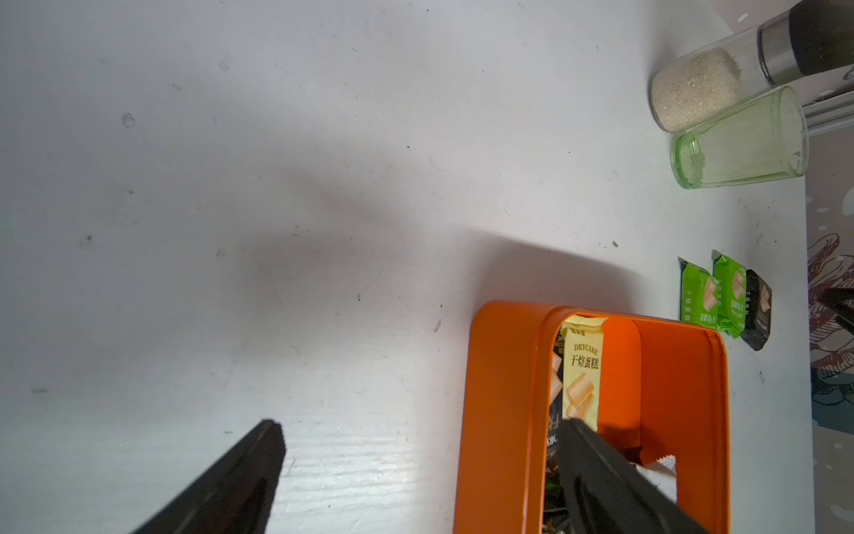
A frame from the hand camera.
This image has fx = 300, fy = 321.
If the image were wrongly displayed as its mirror image, which way would one look from the green packet located at column 731, row 273 to find the pale yellow packet located at column 582, row 332, right or left?
a: right b: left
Answer:
a
Suppose a fan blew on the pale yellow packet located at column 582, row 332 from the side that faces the centre of the picture. Which way would it get pushed, right or left?
a: right b: left
Answer:
a
To lose sight of the green packet located at column 731, row 273 as quickly as possible by panning, which way should the camera go, left or right?
a: left b: right
Answer:
a
